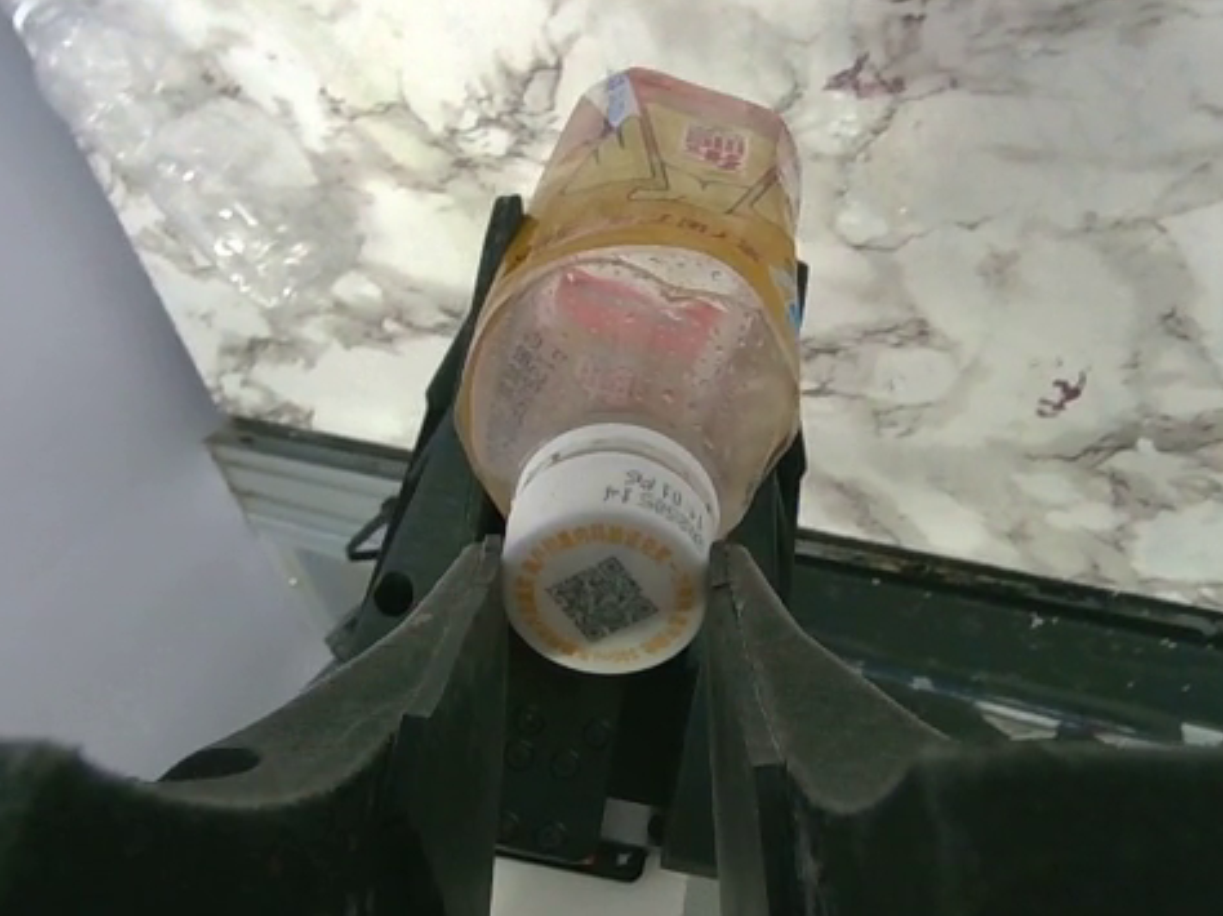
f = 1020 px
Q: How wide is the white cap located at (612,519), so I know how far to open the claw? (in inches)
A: About 1.1 inches.
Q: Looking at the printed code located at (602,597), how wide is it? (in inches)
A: About 0.4 inches.
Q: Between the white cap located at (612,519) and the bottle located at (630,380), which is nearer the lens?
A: The white cap.
